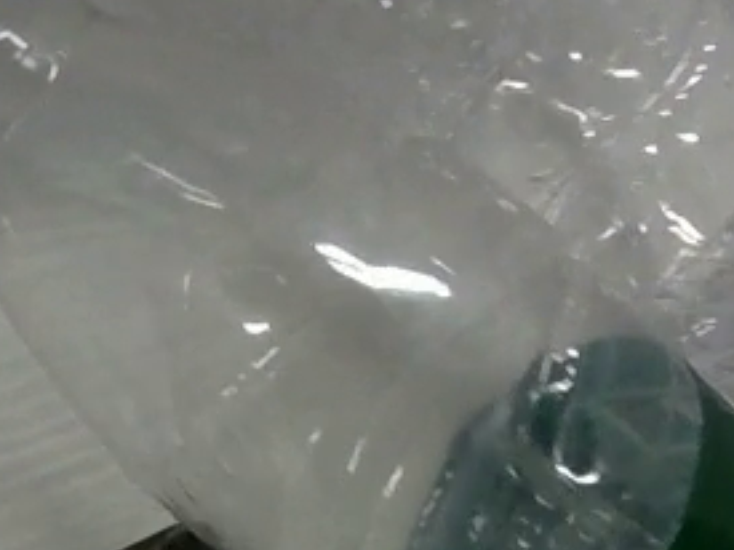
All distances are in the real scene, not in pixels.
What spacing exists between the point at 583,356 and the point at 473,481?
22 millimetres

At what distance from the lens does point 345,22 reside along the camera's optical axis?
193 mm

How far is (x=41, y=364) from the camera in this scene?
0.505 ft

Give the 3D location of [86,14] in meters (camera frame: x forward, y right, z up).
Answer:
(0.160, -0.037, 0.035)

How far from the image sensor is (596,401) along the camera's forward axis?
0.443 ft

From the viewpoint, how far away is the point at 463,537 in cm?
13.1

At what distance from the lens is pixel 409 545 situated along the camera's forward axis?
131mm

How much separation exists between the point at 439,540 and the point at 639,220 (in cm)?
11.6

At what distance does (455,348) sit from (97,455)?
5.6 centimetres

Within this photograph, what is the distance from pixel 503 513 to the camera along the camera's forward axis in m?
0.131

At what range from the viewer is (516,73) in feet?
0.705

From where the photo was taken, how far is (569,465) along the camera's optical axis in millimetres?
133

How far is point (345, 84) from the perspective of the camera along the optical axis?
187 millimetres

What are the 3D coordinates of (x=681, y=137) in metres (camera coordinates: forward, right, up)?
(0.241, 0.073, 0.032)

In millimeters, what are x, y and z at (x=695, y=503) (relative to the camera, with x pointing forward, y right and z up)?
(133, 44, -30)

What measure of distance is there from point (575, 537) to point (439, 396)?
0.084 ft
